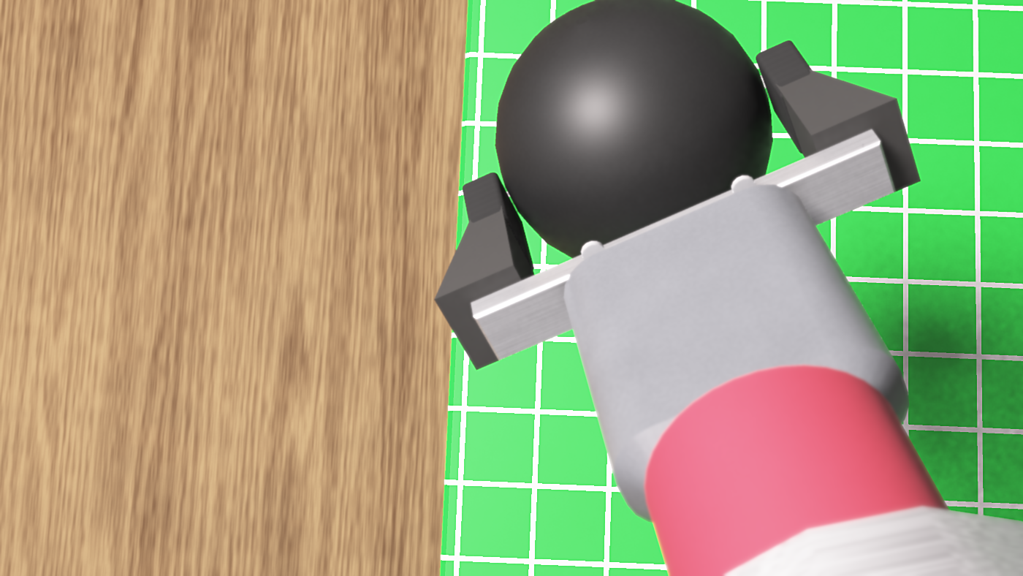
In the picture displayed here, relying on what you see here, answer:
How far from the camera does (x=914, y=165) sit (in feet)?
0.954

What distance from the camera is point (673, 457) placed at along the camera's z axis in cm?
22.1

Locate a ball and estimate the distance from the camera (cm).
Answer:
(628, 120), 29.9 cm

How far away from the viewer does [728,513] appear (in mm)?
204

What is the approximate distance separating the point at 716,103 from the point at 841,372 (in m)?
0.097

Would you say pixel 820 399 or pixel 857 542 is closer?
pixel 857 542

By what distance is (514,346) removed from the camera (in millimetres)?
297

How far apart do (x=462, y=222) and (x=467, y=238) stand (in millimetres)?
230

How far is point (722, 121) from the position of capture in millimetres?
304

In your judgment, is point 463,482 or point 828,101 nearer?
point 828,101

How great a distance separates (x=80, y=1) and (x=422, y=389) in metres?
0.509

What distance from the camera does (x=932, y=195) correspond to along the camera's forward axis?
0.540m

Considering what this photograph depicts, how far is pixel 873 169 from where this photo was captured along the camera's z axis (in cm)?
28.3

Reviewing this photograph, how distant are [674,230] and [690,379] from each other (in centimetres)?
4.4

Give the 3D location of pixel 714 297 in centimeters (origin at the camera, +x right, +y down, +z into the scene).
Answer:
(3.8, 0.2, 25.4)

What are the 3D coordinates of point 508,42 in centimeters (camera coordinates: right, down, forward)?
(-0.1, -9.9, 55.0)

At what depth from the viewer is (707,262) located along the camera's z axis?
0.263 meters

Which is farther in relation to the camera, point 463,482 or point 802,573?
point 463,482
